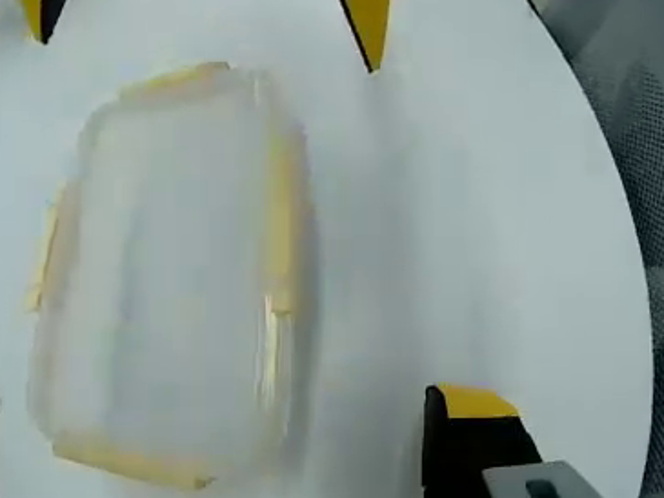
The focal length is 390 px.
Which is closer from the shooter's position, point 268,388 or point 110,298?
point 268,388

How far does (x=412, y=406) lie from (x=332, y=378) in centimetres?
4.2

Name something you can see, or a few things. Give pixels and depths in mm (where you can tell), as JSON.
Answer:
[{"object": "clear container", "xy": [171, 271]}, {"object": "white worktop", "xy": [472, 226], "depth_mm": 199}]

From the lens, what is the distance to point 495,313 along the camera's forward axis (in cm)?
18.2

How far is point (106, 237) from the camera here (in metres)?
0.223

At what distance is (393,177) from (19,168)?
32.5cm

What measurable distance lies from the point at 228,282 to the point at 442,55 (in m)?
0.210

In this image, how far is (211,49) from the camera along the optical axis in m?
0.275

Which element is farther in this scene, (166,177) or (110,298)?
(166,177)

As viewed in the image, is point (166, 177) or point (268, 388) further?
point (166, 177)

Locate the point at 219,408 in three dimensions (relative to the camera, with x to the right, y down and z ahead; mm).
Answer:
(-53, 82, 179)

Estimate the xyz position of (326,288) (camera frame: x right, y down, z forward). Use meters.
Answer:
(-0.002, 0.020, 0.197)

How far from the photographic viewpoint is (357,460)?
165 mm

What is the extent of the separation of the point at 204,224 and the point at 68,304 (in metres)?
0.110

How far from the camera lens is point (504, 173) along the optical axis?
207 mm

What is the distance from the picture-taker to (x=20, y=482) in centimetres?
16.2

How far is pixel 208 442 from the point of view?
0.566 ft

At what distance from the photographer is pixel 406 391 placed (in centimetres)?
17.5
